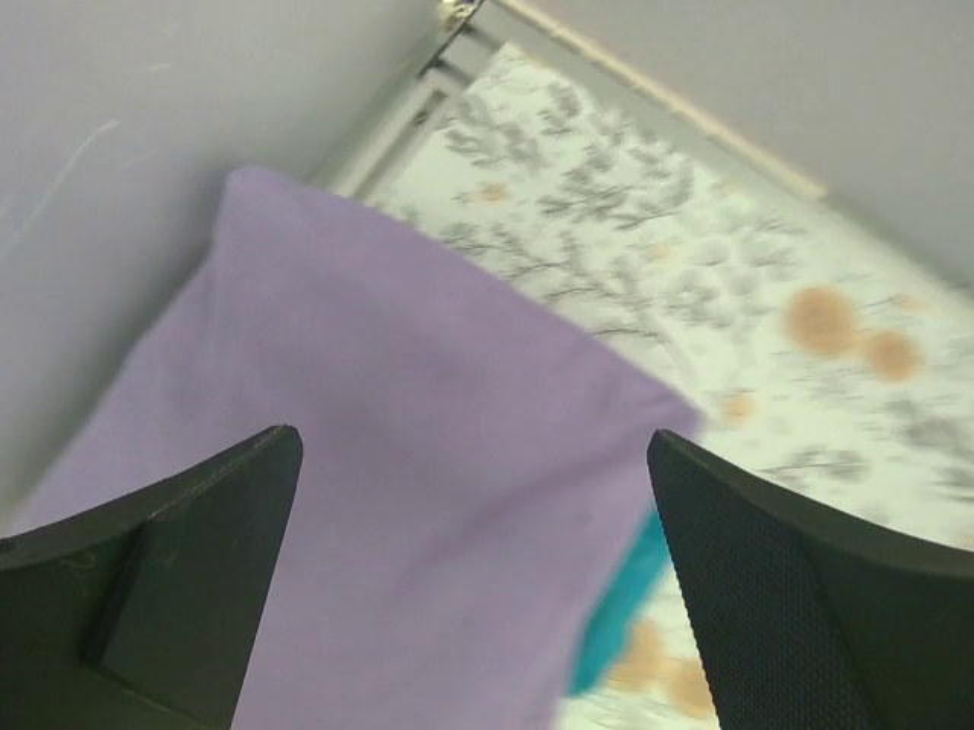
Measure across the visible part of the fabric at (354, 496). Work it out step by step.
Actual span ≈ 26.6 cm
Opposite edges: (130, 356), (579, 636)
Span in pixels = √((579 − 130)² + (636 − 356)²) = 529 px
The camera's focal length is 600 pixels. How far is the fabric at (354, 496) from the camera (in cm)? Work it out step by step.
Depth = focal length × actual span / span in pixels = 600 × 26.6 / 529 = 30.2 cm
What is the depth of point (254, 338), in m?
0.301
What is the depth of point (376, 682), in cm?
27.2
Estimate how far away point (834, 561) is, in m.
0.073
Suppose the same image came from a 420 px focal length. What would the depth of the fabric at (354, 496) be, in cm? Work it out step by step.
Depth = focal length × actual span / span in pixels = 420 × 26.6 / 529 = 21.1 cm
